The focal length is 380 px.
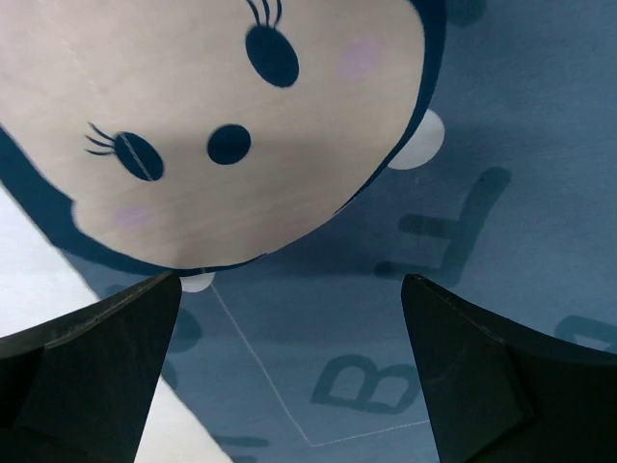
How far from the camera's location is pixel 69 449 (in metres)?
0.082

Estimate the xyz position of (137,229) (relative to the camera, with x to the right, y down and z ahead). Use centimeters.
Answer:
(-6.3, -0.3, 14.1)

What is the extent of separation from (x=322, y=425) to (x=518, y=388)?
17.0 cm

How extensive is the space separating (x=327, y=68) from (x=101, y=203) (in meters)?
0.092

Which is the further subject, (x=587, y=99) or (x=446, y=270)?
(x=446, y=270)

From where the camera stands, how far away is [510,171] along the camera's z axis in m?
0.134

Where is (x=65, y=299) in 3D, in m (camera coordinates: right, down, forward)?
(-0.103, 0.027, 0.160)

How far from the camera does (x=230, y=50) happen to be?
0.364ft

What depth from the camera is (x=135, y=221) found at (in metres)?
0.140

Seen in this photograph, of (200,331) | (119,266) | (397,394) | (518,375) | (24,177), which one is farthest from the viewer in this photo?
(397,394)

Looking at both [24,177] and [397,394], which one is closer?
[24,177]

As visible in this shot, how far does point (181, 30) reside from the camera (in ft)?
0.354

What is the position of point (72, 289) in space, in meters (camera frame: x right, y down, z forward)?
(-0.098, 0.022, 0.158)

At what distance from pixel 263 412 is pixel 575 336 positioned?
0.164 m

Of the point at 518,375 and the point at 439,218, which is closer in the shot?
the point at 518,375

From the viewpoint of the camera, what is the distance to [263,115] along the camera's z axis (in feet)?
0.398

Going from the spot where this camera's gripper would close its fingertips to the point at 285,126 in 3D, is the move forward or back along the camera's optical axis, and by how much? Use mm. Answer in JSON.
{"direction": "back", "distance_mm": 26}

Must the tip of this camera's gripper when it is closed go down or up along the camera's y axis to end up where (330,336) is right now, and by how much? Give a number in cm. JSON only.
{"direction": "down", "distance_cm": 2.9}

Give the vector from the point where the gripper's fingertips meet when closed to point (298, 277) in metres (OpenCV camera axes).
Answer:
(0.003, 0.000, 0.007)

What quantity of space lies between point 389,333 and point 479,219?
0.067 metres

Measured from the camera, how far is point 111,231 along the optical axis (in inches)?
5.59

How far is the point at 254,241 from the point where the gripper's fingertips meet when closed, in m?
0.021

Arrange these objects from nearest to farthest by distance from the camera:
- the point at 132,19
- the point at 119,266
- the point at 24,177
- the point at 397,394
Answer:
the point at 132,19, the point at 24,177, the point at 119,266, the point at 397,394

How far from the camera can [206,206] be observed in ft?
0.452

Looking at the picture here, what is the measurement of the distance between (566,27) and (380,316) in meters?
0.123

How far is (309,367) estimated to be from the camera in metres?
0.187

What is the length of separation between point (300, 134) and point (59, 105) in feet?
0.251
